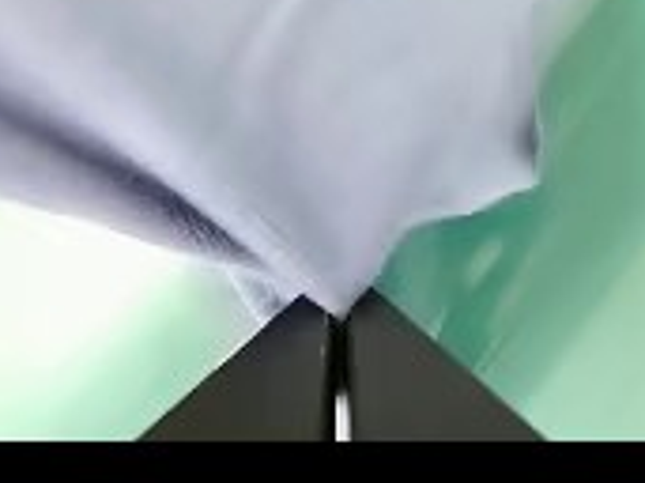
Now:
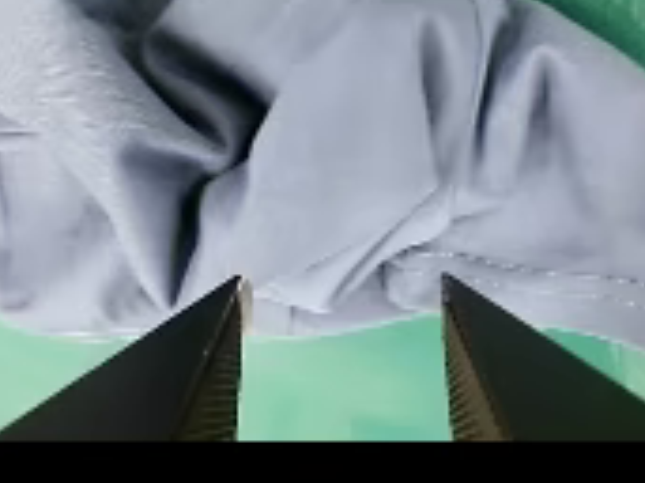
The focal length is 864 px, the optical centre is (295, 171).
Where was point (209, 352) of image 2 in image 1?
on the gripper
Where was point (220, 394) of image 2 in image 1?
on the gripper
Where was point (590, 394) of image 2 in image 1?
on the gripper
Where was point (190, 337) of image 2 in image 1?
on the gripper
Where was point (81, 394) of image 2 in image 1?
on the gripper
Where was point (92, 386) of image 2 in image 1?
on the gripper
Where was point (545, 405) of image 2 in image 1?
on the gripper
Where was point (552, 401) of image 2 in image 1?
on the gripper
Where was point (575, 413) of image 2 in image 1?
on the gripper
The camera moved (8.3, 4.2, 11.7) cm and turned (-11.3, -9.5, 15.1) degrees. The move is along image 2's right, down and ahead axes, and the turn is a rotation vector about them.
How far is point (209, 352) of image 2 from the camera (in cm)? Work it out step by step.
Same point in image 1: it moves with the camera, so can't triangulate
Estimated depth ≈ 13.4 cm
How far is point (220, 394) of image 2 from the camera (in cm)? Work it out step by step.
Same point in image 1: it moves with the camera, so can't triangulate
Estimated depth ≈ 14.4 cm
